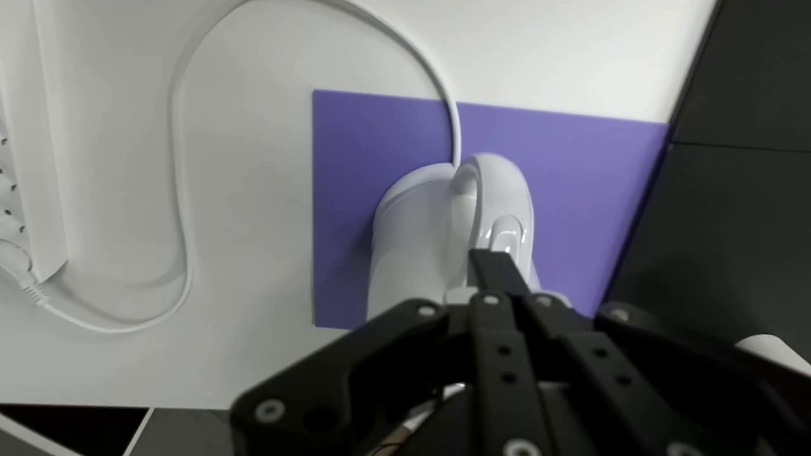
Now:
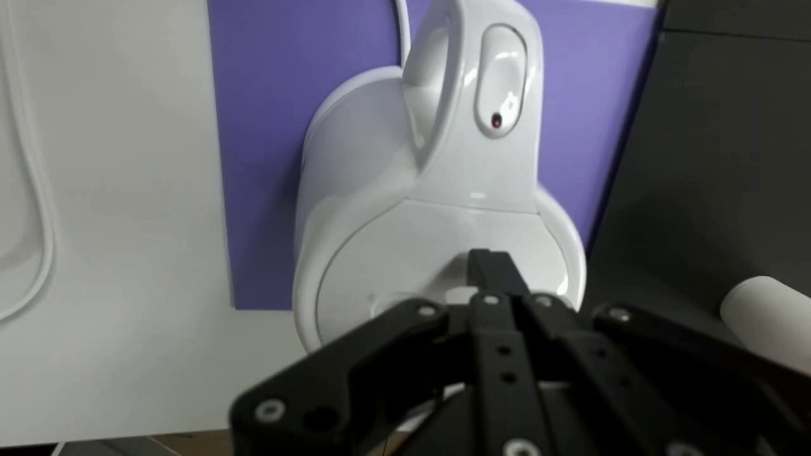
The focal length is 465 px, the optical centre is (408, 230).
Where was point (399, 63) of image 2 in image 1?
[451, 162]
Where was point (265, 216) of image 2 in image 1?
[342, 262]
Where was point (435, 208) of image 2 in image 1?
hidden
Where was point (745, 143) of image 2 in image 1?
[749, 228]
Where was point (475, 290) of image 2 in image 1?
on the gripper
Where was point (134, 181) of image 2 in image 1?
[251, 232]
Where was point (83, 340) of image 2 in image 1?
[205, 337]
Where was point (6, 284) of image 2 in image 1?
[158, 295]
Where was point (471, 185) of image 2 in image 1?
hidden
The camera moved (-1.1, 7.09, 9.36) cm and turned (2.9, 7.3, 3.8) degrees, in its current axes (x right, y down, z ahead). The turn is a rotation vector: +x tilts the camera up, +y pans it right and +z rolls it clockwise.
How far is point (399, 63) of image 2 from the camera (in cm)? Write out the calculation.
Match in image 1: (451, 162)
Lens distortion: small
Corrected for the turn = (451, 162) rotated by (-2.9, -7.3, -3.8) degrees = (388, 185)
Disparity in y = 185 − 63 = 122 px
Pixels from centre = 185 − 230 = -45 px
Depth = (focal length × move down − pixels from centre × move ahead) / disparity = (465 × 7.09 − (-45) × 9.36) / 122 = (3296.85 − (-421.2)) / 122 = 3718.05 / 122 = 30.5 cm
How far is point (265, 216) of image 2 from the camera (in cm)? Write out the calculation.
Match in image 1: (342, 262)
Lens distortion: small
Corrected for the turn = (342, 262) rotated by (-2.9, -7.3, -3.8) degrees = (283, 293)
Disparity in y = 293 − 216 = 77 px
Pixels from centre = 293 − 230 = 63 px
Depth = (focal length × move down − pixels from centre × move ahead) / disparity = (465 × 7.09 − 63 × 9.36) / 77 = (3296.85 − 589.68) / 77 = 2707.17 / 77 = 35.2 cm
